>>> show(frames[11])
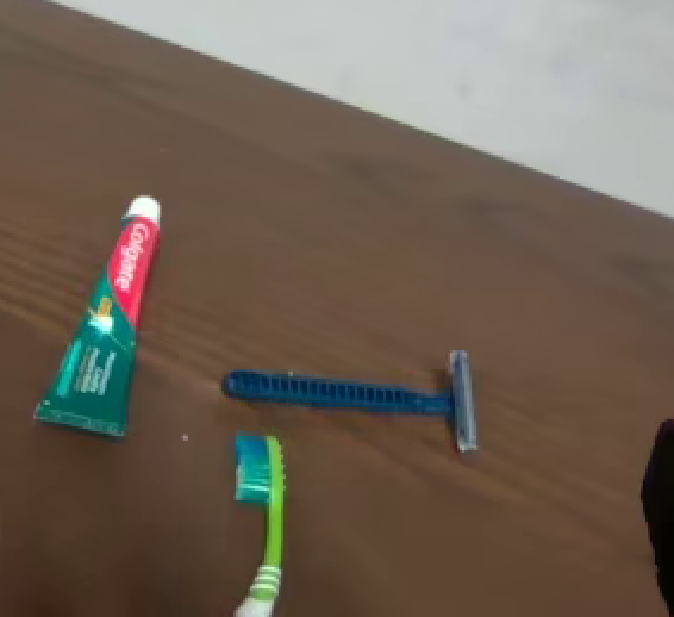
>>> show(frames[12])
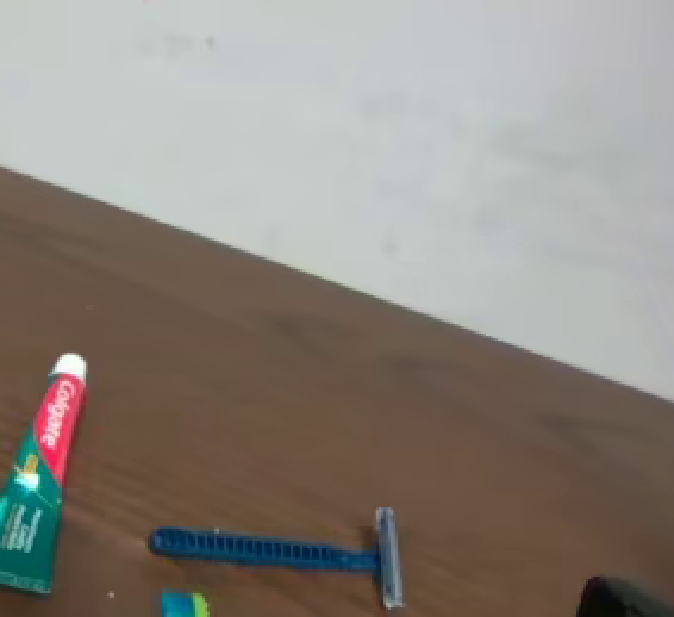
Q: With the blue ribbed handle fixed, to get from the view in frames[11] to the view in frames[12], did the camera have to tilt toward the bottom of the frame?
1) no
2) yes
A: 1)
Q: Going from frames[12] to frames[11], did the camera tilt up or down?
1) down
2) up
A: 1)
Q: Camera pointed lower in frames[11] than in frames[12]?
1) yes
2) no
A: 1)
